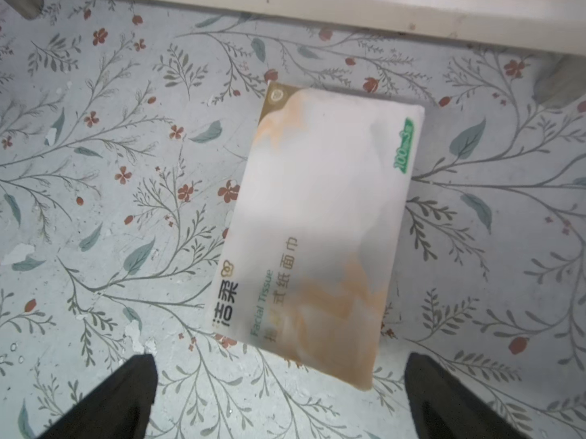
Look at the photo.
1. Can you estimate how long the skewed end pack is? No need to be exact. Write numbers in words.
Thirteen centimetres
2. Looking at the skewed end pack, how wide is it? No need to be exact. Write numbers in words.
Eight centimetres
